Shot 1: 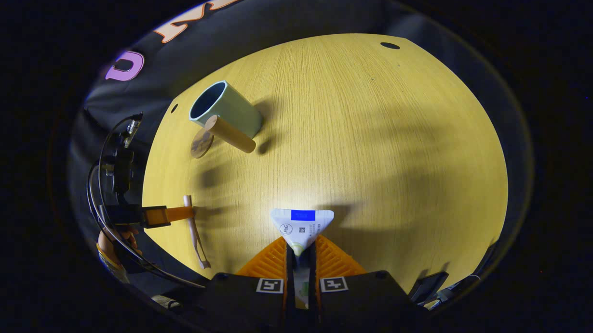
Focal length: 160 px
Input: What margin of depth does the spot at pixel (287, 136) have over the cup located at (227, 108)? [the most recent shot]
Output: 2.0 inches.
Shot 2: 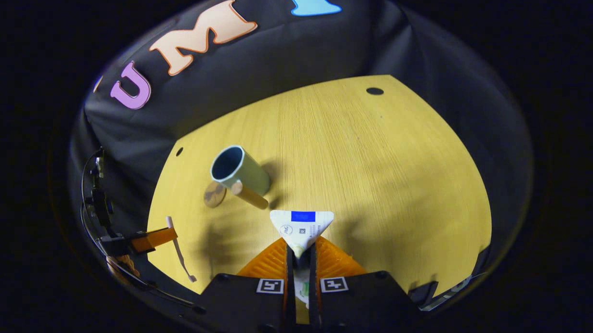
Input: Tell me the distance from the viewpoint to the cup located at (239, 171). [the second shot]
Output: 9.2 inches.
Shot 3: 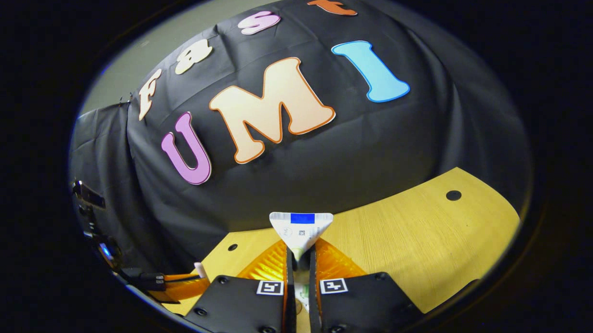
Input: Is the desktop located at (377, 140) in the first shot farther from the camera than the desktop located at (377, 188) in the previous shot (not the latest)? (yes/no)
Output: No.
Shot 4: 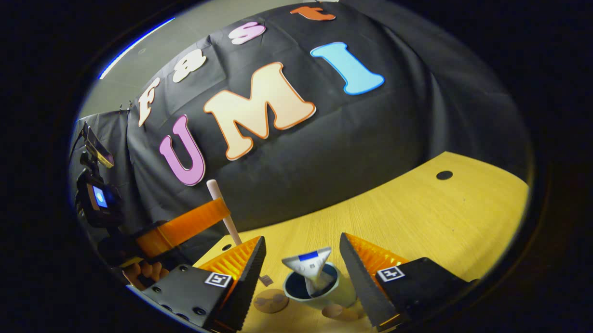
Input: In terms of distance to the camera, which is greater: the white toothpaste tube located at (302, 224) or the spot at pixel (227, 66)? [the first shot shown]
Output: The spot at pixel (227, 66).
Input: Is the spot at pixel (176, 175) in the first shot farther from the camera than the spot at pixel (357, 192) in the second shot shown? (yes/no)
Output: Yes.
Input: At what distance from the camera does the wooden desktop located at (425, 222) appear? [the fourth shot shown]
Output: 8.4 inches.
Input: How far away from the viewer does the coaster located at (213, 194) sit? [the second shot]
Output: 13.7 inches.
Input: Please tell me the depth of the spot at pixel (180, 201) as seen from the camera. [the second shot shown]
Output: 14.7 inches.
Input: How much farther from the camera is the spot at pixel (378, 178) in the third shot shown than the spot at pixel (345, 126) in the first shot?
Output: 10.3 inches.
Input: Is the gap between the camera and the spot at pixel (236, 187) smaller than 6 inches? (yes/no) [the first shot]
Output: No.
